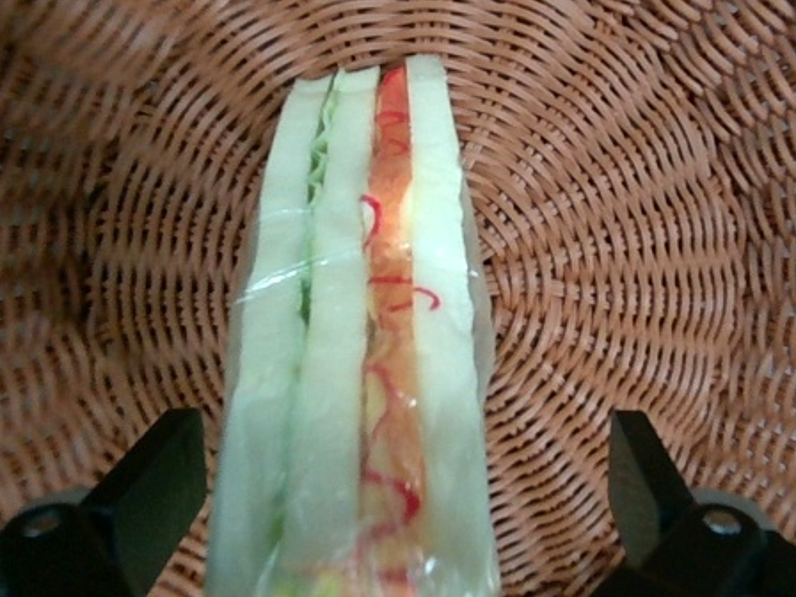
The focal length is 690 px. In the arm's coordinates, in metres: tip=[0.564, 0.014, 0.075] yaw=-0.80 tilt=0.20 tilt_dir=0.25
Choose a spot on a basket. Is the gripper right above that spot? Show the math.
Basket: pixel (693, 144)
Going straight down, the gripper lands at: (412, 419)
Offset right in the picture ≈ 0.097 m
Offset up in the picture ≈ 0.070 m
Picture right, in the arm's axes = (cos(yaw), sin(yaw)) = (cos(-0.80), sin(-0.80)) = (0.697, -0.717)
Picture up, in the arm's axes = (-sin(yaw), cos(yaw)) = (0.717, 0.697)
Move = offset right × picture right + offset up × picture up = 0.097 × (0.697, -0.717) + 0.070 × (0.717, 0.697) = (0.118, -0.021) m
Goal = tip + move = (0.564, 0.014) + (0.118, -0.021) = (0.682, -0.007) m
Length of the move = √(0.118² + (-0.021)²) = 0.120 m
Lined up (within 0.02 m)? 0.120 ≥ 0.02, so no
